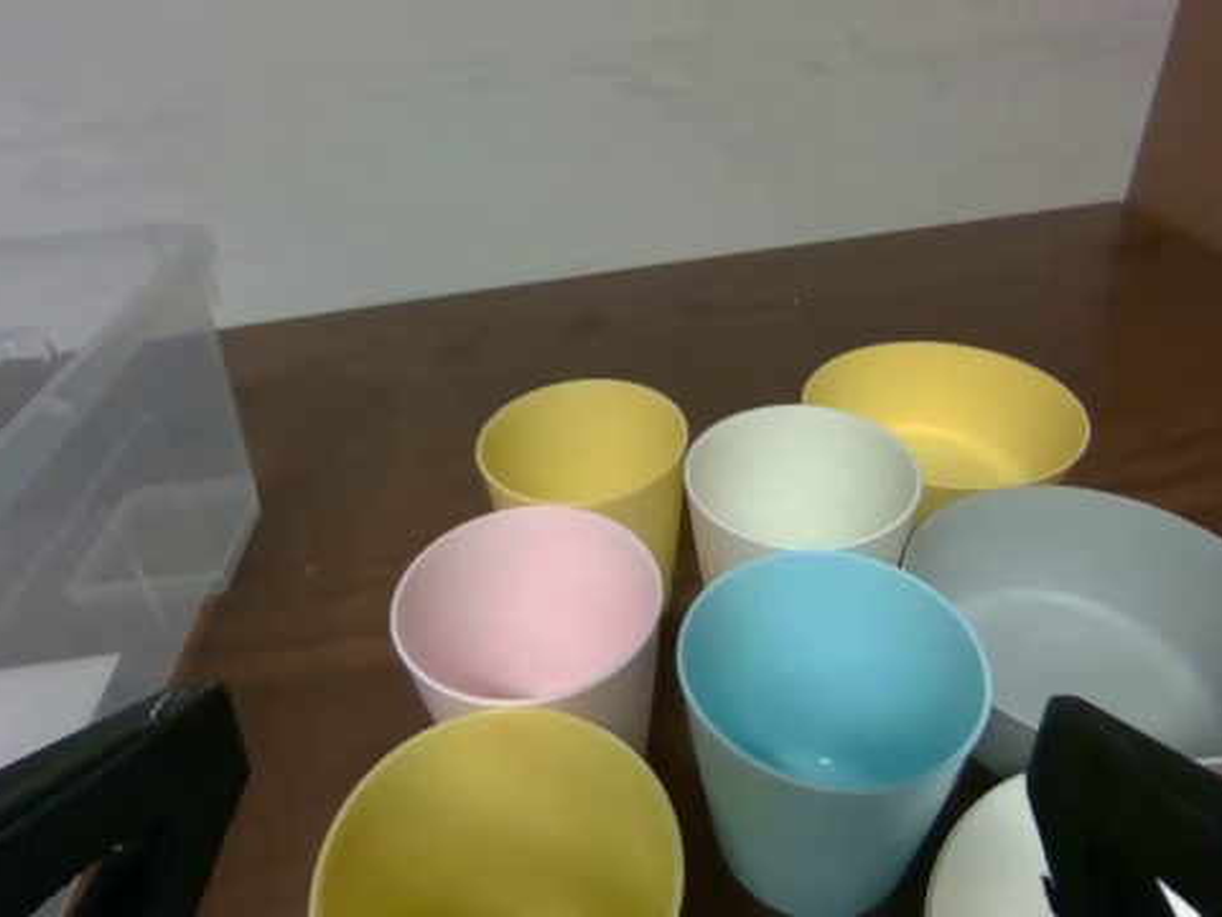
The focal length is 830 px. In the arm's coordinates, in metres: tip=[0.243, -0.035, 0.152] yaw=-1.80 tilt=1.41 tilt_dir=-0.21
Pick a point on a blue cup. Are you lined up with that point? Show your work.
Blue cup: at (831, 663)
Where the gripper would land if lowered vertically: below the image
Offset right in the image ~ 0.049 m
Offset up in the image ~ 0.115 m
Image right, in the arm's axes = (cos(yaw), sin(yaw)) = (cos(-1.80), sin(-1.80)) = (-0.227, -0.974)
Image up, in the arm's axes = (-sin(yaw), cos(yaw)) = (0.974, -0.227)
Move = offset right * image right + offset up * image up = 0.049 * (-0.227, -0.974) + 0.115 * (0.974, -0.227) = (0.101, -0.074) m
Goal = tip + move = (0.243, -0.035) + (0.101, -0.074) = (0.344, -0.109) m
Length of the move = sqrt(0.101**2 + (-0.074)**2) = 0.125 m
Lined up (within 0.02 m)? 0.125 >= 0.02, so no
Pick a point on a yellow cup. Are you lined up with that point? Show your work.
Yellow cup: at (510, 818)
Where the gripper would land if lowered vertically: below the image
Offset right in the image ~ -0.043 m
Offset up in the image ~ 0.064 m
Image right, in the arm's axes = (cos(yaw), sin(yaw)) = (cos(-1.80), sin(-1.80)) = (-0.227, -0.974)
Image up, in the arm's axes = (-sin(yaw), cos(yaw)) = (0.974, -0.227)
Move = offset right * image right + offset up * image up = -0.043 * (-0.227, -0.974) + 0.064 * (0.974, -0.227) = (0.072, 0.027) m
Goal = tip + move = (0.243, -0.035) + (0.072, 0.027) = (0.315, -0.008) m
Length of the move = sqrt(0.072**2 + 0.027**2) = 0.077 m
Lined up (within 0.02 m)? 0.077 >= 0.02, so no
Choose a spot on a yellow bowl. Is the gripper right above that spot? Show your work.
Yellow bowl: at (584, 444)
Where the gripper would land if lowered vertically: below the image
Offset right in the image ~ -0.029 m
Offset up in the image ~ 0.220 m
Image right, in the arm's axes = (cos(yaw), sin(yaw)) = (cos(-1.80), sin(-1.80)) = (-0.227, -0.974)
Image up, in the arm's axes = (-sin(yaw), cos(yaw)) = (0.974, -0.227)
Move = offset right * image right + offset up * image up = -0.029 * (-0.227, -0.974) + 0.220 * (0.974, -0.227) = (0.221, -0.022) m
Goal = tip + move = (0.243, -0.035) + (0.221, -0.022) = (0.464, -0.057) m
Length of the move = sqrt(0.221**2 + (-0.022)**2) = 0.222 m
Lined up (within 0.02 m)? 0.222 >= 0.02, so no
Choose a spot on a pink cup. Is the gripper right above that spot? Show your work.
Pink cup: at (533, 594)
Where the gripper would land if lowered vertically: below the image
Offset right in the image ~ -0.044 m
Offset up in the image ~ 0.144 m
Image right, in the arm's axes = (cos(yaw), sin(yaw)) = (cos(-1.80), sin(-1.80)) = (-0.227, -0.974)
Image up, in the arm's axes = (-sin(yaw), cos(yaw)) = (0.974, -0.227)
Move = offset right * image right + offset up * image up = -0.044 * (-0.227, -0.974) + 0.144 * (0.974, -0.227) = (0.150, 0.010) m
Goal = tip + move = (0.243, -0.035) + (0.150, 0.010) = (0.393, -0.025) m
Length of the move = sqrt(0.150**2 + 0.010**2) = 0.150 m
Lined up (within 0.02 m)? 0.150 >= 0.02, so no
